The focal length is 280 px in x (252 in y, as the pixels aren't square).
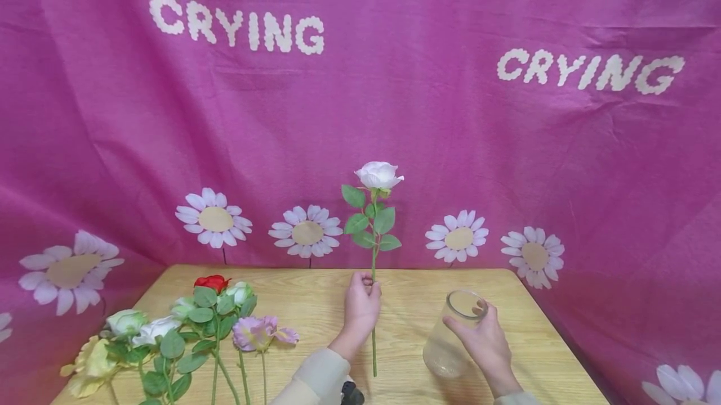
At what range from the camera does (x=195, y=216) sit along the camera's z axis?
668 mm

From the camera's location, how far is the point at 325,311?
67.2 cm

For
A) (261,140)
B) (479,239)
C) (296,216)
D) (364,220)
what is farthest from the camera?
(479,239)

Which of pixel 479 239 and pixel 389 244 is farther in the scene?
pixel 479 239

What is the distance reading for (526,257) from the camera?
2.486ft

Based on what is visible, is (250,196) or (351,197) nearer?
(351,197)

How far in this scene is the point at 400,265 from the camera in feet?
2.67

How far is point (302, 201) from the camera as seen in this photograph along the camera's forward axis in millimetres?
673

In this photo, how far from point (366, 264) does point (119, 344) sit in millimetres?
571

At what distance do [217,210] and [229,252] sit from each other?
15.7 centimetres

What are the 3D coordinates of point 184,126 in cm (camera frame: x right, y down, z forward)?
(-33.0, -16.3, 54.3)

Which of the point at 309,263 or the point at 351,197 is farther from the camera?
the point at 309,263

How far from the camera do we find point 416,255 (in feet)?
2.57

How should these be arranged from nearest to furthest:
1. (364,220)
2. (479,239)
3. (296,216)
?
(364,220), (296,216), (479,239)

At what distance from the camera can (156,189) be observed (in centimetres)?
61.4

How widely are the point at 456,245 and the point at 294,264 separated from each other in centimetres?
44.6

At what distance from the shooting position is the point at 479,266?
81.5 centimetres

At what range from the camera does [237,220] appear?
690 millimetres

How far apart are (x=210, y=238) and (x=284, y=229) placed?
7.68 inches

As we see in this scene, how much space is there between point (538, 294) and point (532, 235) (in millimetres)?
170

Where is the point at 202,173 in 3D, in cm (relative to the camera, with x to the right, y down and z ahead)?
(-33.8, -7.3, 62.1)

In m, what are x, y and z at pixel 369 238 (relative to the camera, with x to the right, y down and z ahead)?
(0.025, 0.071, 0.511)

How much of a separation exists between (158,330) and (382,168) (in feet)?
1.85
